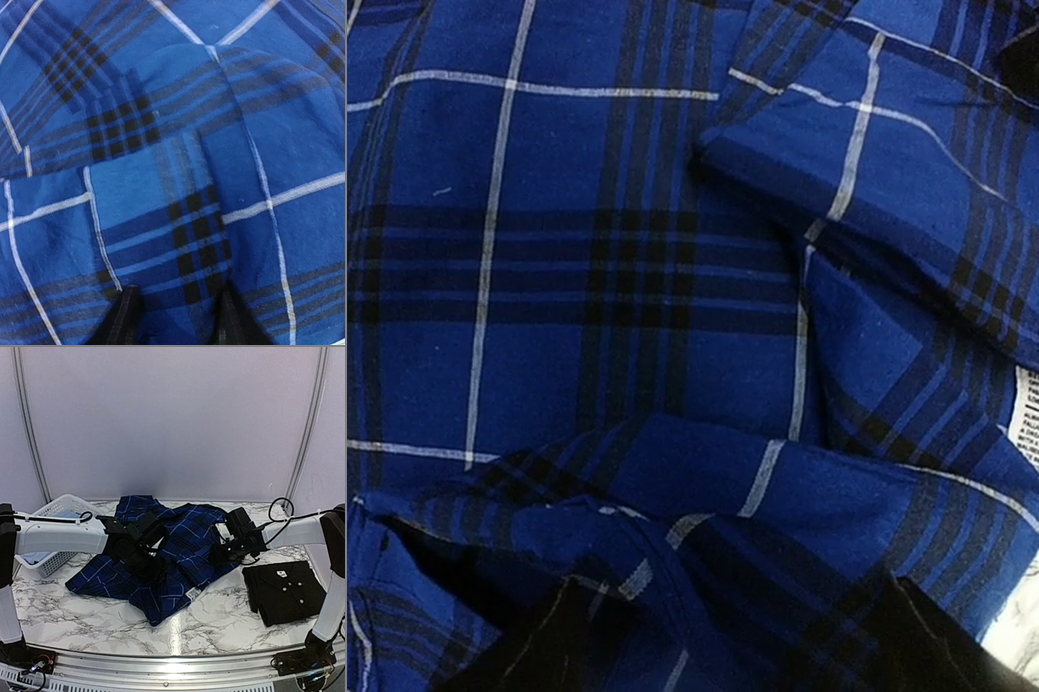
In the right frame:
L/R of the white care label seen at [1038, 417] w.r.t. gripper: right
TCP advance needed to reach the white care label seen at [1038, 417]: 69 mm
